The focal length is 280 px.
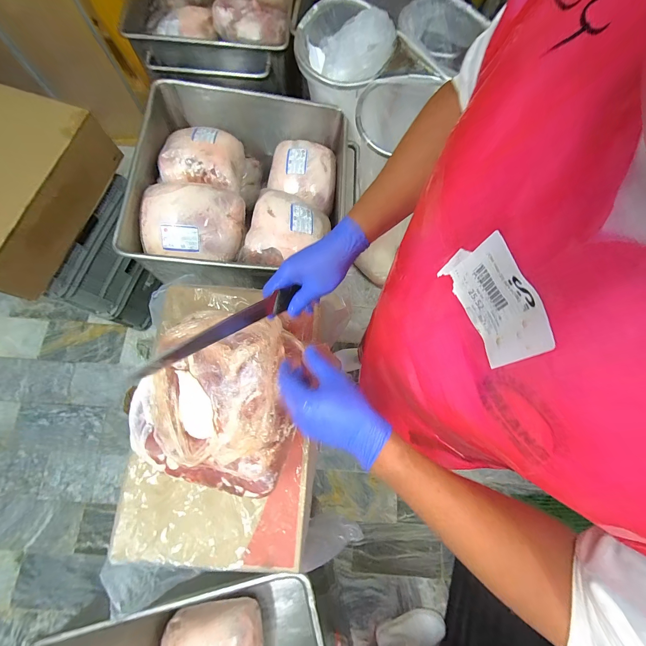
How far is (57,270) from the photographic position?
2.855ft

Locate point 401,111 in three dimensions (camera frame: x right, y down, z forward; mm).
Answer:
(268, -718, 955)

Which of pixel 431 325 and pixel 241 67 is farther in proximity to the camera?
pixel 241 67

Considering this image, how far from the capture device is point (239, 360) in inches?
19.10

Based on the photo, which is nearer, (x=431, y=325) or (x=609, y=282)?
(x=609, y=282)

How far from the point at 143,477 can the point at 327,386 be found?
0.517 metres

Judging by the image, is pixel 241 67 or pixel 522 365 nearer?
pixel 522 365

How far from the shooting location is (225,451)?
46.6 cm

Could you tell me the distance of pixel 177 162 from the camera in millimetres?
902

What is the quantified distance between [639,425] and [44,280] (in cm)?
123.7

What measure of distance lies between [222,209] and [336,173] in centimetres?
45.2

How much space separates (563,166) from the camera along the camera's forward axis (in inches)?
5.79

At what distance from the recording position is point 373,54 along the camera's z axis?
0.865 metres

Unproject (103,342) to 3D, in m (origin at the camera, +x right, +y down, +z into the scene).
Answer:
(-1.066, 0.096, 1.365)

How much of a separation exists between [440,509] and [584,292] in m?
0.250

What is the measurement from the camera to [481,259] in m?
0.193

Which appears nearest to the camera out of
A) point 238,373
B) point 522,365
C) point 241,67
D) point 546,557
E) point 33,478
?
point 522,365

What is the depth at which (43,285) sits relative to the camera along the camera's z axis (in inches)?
33.56

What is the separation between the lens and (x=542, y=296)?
15.5 centimetres

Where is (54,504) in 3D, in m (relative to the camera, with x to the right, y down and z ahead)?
(-1.114, 0.754, 1.166)

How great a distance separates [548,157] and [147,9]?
5.157ft

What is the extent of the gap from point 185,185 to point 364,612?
175.3 cm

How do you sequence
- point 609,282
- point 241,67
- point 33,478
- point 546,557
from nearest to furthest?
point 609,282, point 546,557, point 241,67, point 33,478
